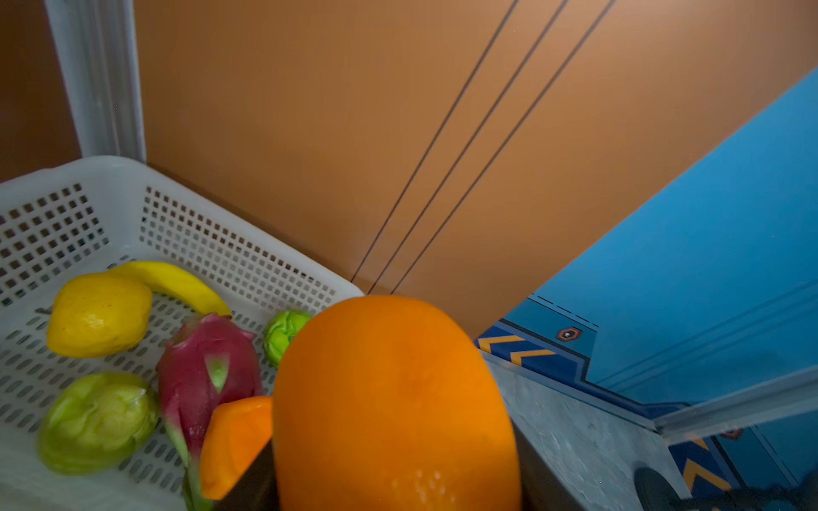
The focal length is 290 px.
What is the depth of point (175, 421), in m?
0.24
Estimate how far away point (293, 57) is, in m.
0.29
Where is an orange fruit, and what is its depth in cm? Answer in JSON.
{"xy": [393, 423], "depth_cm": 5.7}
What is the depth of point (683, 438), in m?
0.69
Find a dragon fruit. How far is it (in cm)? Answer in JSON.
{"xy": [208, 369], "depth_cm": 25.3}
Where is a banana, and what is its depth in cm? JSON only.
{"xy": [168, 281], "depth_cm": 33.7}
